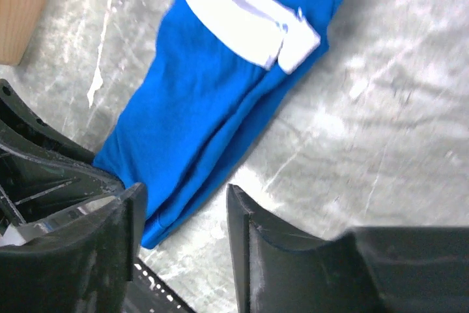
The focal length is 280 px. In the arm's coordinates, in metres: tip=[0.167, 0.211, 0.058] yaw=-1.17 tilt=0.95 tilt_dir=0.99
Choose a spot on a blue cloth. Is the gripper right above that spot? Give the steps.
Blue cloth: at (205, 101)
Where the gripper would land: (236, 175)
Offset right in the picture ≈ -0.014 m
Offset up in the picture ≈ 0.048 m
Picture right, in the arm's axes = (cos(yaw), sin(yaw)) = (cos(-1.17), sin(-1.17)) = (0.390, -0.921)
Picture up, in the arm's axes = (-sin(yaw), cos(yaw)) = (0.921, 0.390)
Move = offset right × picture right + offset up × picture up = -0.014 × (0.390, -0.921) + 0.048 × (0.921, 0.390) = (0.039, 0.032) m
Goal = tip + move = (0.167, 0.211) + (0.039, 0.032) = (0.206, 0.243) m
Distance to move = √(0.039² + 0.032²) = 0.050 m
Lined up (within 0.02 m)? 0.050 ≥ 0.02, so no
